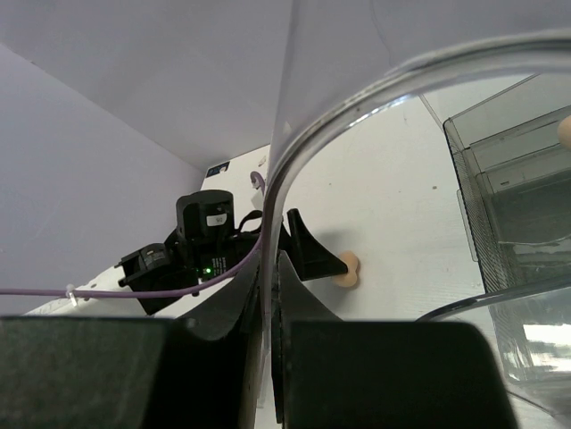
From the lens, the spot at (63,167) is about 84 cm away.
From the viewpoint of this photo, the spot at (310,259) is 48 cm away.
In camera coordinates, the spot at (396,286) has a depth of 48 cm.
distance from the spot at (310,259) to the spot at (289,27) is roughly 40 cm
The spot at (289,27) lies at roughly 59 cm from the camera.
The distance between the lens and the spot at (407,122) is 61 cm.
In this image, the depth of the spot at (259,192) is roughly 82 cm.
